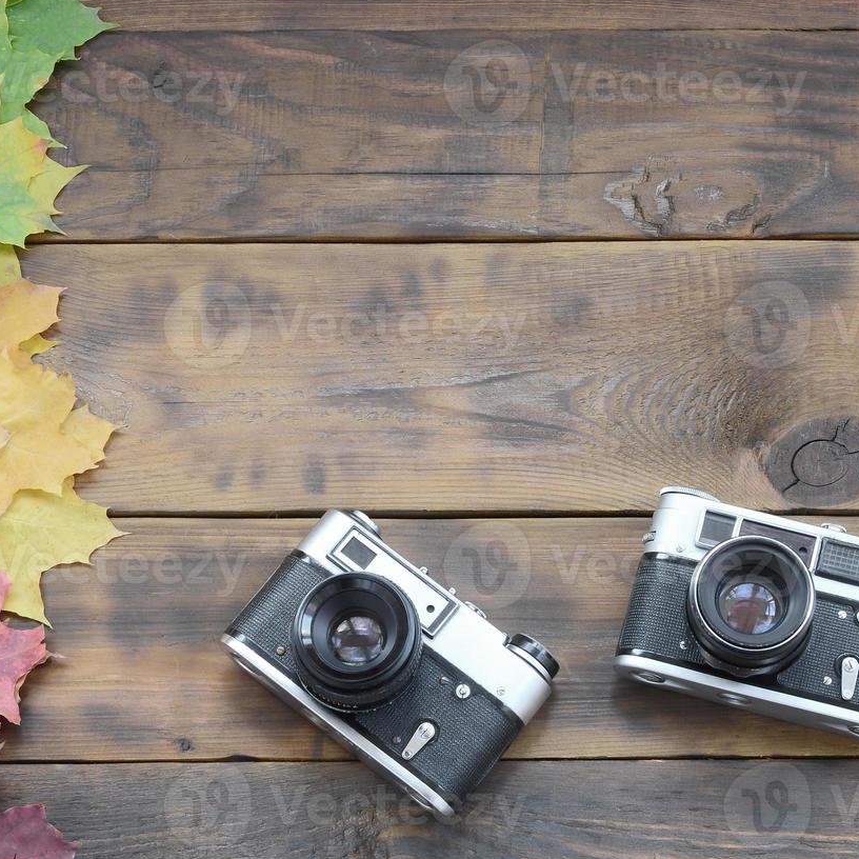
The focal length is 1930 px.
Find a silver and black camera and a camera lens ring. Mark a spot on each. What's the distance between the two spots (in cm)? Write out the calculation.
Silver and black camera: at (390, 662), depth: about 86.3 cm
Camera lens ring: at (753, 592), depth: about 88.5 cm
Gap in the image plane: about 16.7 cm
Depth gap = 88.5 - 86.3 = 2.2 cm
Total distance = sqrt(gap in the image plane^2 + depth gap^2) = sqrt(16.7^2 + 2.2^2) = 16.8 cm
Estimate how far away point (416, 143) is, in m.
1.002
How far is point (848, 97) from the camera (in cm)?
100.9
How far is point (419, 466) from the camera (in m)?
0.964
